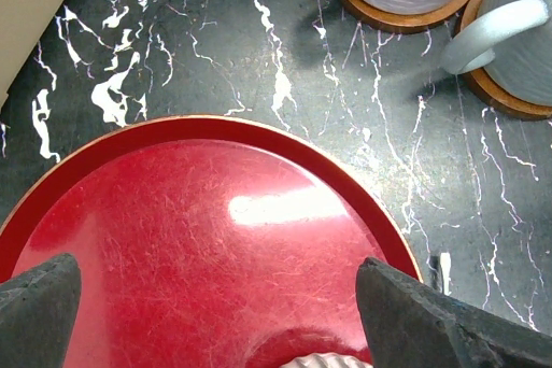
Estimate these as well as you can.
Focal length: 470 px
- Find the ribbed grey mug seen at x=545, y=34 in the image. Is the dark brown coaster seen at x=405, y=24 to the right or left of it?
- left
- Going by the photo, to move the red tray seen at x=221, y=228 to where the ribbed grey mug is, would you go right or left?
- right
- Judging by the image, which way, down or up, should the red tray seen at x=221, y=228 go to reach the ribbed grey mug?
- up
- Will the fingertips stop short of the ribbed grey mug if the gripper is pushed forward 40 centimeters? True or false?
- false
